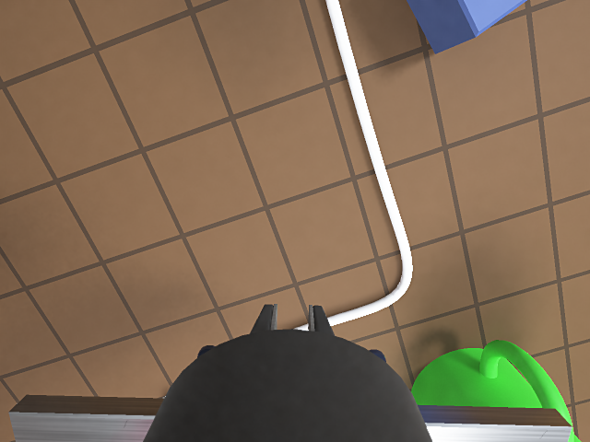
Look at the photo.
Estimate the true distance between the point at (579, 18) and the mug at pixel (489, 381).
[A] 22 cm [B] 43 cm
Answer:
A
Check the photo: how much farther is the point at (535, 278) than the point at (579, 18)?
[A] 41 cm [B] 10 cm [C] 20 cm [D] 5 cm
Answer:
D
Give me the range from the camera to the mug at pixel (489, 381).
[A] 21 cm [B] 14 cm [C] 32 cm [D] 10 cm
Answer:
A
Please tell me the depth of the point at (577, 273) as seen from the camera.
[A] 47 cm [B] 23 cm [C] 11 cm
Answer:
B
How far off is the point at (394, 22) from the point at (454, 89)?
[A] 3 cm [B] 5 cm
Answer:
B
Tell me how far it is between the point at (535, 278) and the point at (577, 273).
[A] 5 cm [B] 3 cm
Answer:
B
